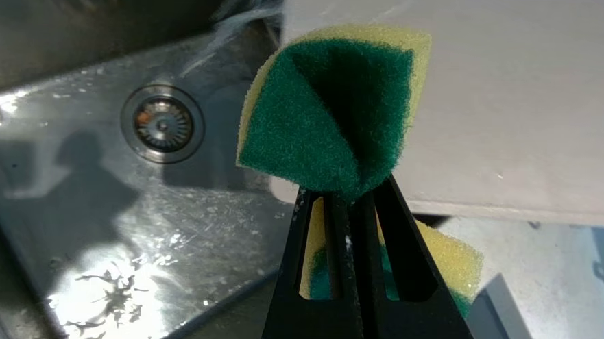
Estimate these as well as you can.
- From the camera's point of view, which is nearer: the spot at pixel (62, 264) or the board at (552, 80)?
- the board at (552, 80)
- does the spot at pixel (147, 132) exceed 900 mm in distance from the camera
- no
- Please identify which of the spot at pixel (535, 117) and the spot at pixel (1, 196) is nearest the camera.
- the spot at pixel (535, 117)
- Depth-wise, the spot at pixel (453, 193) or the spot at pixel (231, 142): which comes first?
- the spot at pixel (453, 193)
